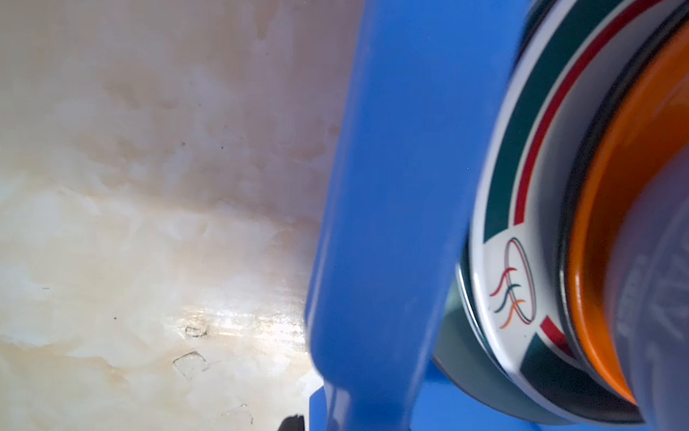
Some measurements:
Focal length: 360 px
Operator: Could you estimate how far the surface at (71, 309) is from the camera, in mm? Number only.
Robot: 142
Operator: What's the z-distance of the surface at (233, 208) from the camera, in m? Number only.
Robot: 0.143
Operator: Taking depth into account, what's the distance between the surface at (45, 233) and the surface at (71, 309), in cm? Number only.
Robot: 3.0
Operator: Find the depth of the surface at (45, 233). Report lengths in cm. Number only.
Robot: 13.4
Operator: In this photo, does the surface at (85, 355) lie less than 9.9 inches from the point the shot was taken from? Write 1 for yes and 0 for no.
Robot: 1
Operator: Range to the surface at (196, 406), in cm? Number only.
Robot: 16.0
